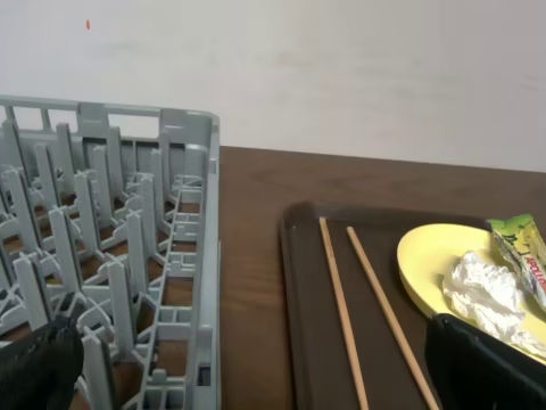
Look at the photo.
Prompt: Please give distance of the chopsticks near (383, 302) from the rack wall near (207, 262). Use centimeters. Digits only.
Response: 19.6

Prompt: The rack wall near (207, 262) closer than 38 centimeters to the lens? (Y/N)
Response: Y

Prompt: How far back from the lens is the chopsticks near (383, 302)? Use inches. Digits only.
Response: 13.4

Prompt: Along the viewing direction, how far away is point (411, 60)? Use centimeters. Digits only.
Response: 56.2

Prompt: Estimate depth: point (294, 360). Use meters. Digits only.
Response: 0.277

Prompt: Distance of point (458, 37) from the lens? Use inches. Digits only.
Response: 21.6

